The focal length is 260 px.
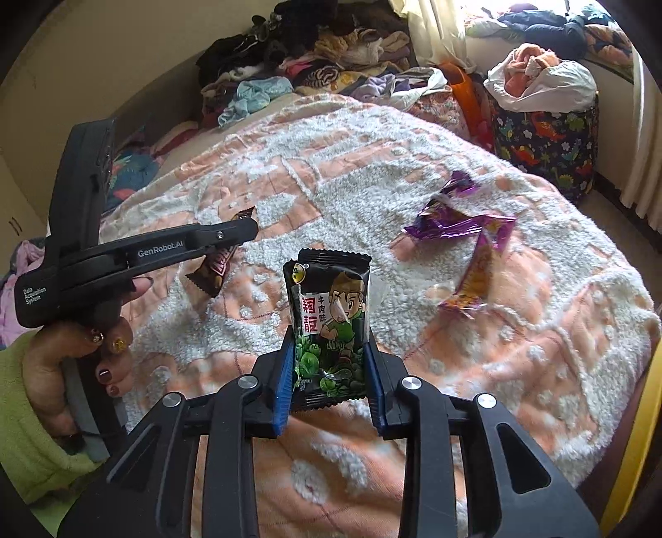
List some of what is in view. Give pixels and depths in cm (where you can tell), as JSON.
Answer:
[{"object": "orange-purple wrapper", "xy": [480, 273], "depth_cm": 13.7}, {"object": "dinosaur-print basket", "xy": [546, 145]}]

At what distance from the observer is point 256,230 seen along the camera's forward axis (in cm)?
19.7

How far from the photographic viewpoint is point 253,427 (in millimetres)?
64

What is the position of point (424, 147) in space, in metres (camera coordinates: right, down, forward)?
(0.107, -0.139, 0.247)

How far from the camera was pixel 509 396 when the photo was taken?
3.73 inches

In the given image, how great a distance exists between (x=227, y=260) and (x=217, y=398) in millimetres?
137

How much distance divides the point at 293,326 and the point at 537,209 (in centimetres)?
22.2

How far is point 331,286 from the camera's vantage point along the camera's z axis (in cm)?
11.4

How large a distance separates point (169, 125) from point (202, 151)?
1.186 metres

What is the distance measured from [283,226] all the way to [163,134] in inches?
80.72

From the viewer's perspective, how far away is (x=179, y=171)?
0.514m

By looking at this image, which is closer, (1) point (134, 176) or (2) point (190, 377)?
(2) point (190, 377)

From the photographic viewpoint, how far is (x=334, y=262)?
0.120 metres

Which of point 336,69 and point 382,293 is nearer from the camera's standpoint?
point 382,293

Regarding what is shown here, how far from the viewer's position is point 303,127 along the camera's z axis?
0.446 m

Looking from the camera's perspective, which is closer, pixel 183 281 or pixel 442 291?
pixel 442 291

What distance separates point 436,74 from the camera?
2.956 feet

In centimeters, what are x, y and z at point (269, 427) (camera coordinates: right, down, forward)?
(-1.8, 4.6, 6.4)
